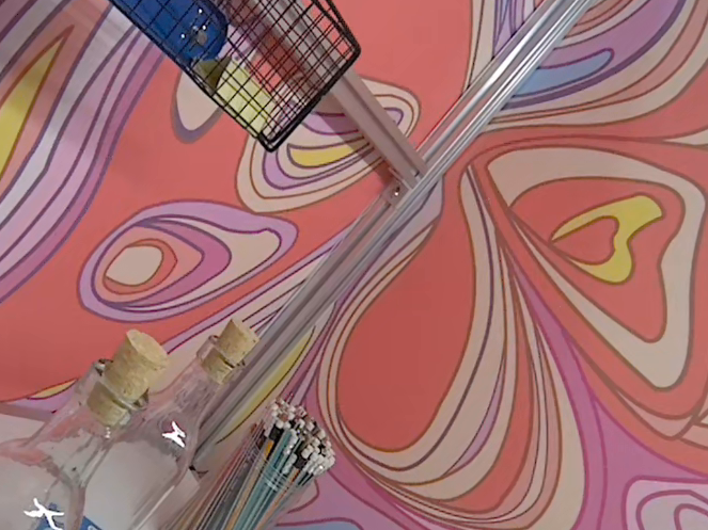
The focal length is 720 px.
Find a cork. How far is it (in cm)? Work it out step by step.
Location: (135, 365)
Endpoints: (98, 418), (153, 339)
Span in pixels = √((153 - 98)² + (418 - 339)²) = 96 px
Actual span ≈ 3.9 cm
Depth = focal length · actual span / span in pixels = 720 · 3.9 / 96 = 29.2 cm
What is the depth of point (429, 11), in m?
0.759
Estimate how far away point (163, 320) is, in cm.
83.4
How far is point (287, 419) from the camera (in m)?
0.689
